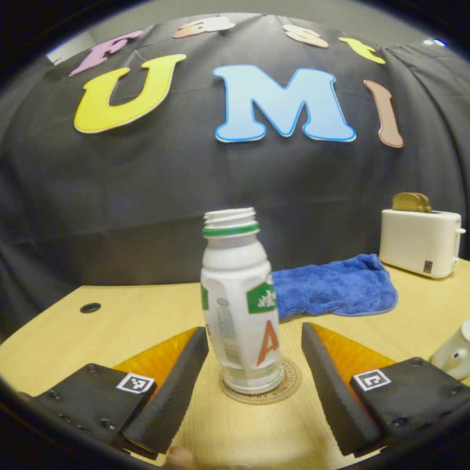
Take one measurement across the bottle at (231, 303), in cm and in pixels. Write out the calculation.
Physical size ≈ 5.4 cm
Edges: (203, 308), (275, 296)
Size in pixels = √((275 - 203)² + (308 - 296)²) = 73 px
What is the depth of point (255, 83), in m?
0.428
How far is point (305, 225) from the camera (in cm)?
52.0
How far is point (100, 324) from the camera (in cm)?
31.4
